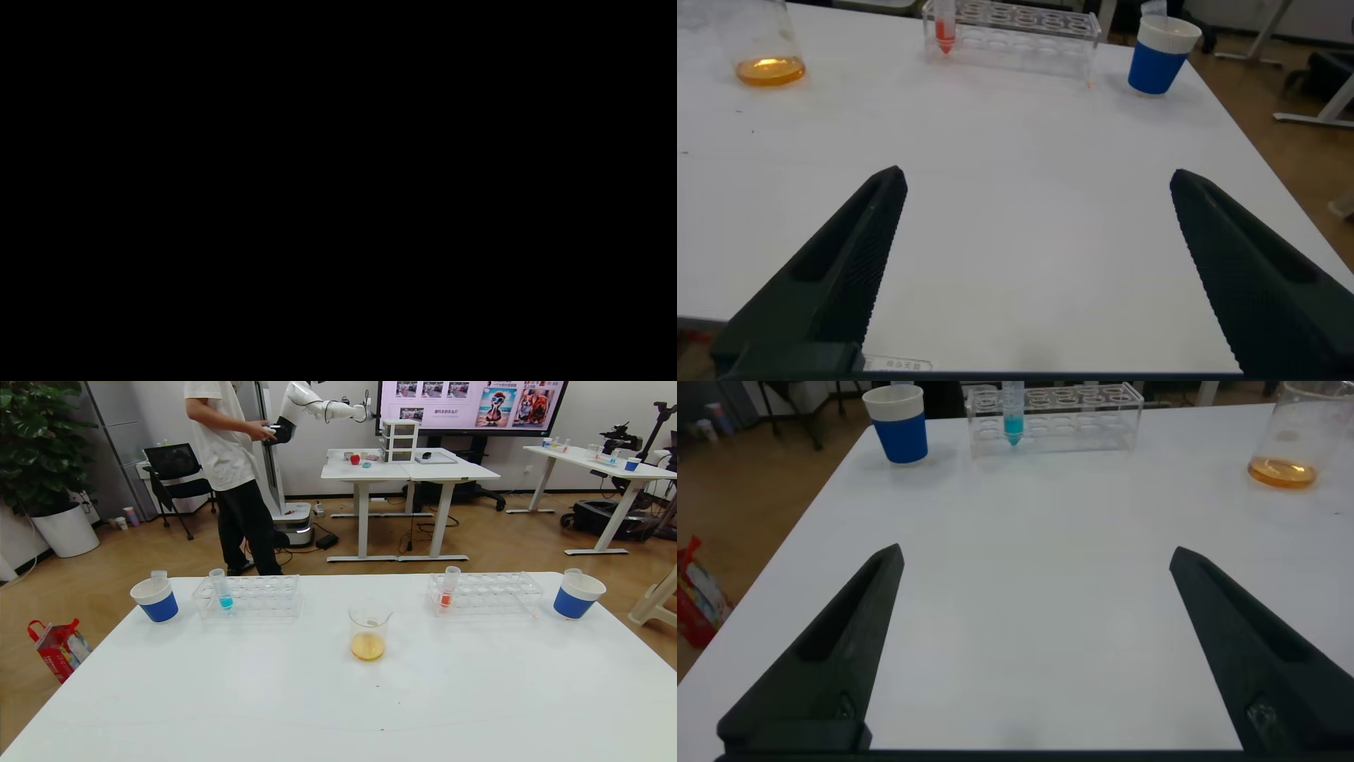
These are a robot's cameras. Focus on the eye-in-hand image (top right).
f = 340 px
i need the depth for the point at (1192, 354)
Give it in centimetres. 22.9 cm
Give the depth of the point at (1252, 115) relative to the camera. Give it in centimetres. 207.9 cm
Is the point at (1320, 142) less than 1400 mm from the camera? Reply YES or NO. NO
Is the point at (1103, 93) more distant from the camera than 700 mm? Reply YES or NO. NO
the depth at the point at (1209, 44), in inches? 106.0 in
